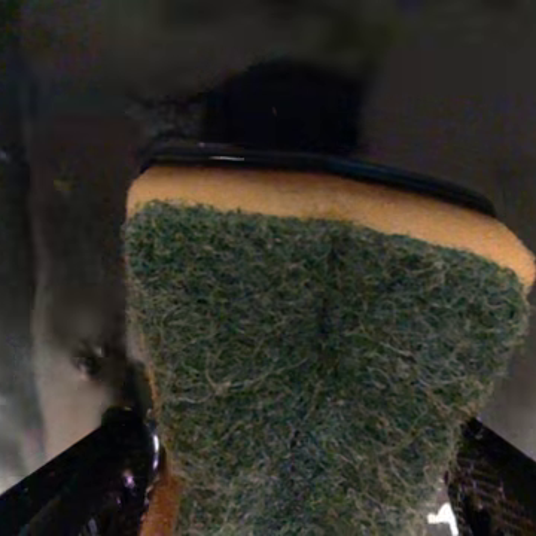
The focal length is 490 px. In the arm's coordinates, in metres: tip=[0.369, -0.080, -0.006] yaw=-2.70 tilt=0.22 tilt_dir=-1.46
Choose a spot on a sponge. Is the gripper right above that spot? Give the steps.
Sponge: pixel (322, 389)
Spot straight below the gripper: (290, 439)
Offset right in the picture ≈ 0.004 m
Offset up in the picture ≈ 0.018 m
Picture right, in the arm's axes = (cos(yaw), sin(yaw)) = (cos(-2.70), sin(-2.70)) = (-0.904, -0.427)
Picture up, in the arm's axes = (-sin(yaw), cos(yaw)) = (0.427, -0.904)
Move = offset right × picture right + offset up × picture up = 0.004 × (-0.904, -0.427) + 0.018 × (0.427, -0.904) = (0.004, -0.018) m
Target = tip + move = (0.369, -0.080) + (0.004, -0.018) = (0.373, -0.098) m
Length of the move = √(0.004² + (-0.018)²) = 0.018 m
Lined up (within 0.02 m)? 0.018 < 0.02, so yes
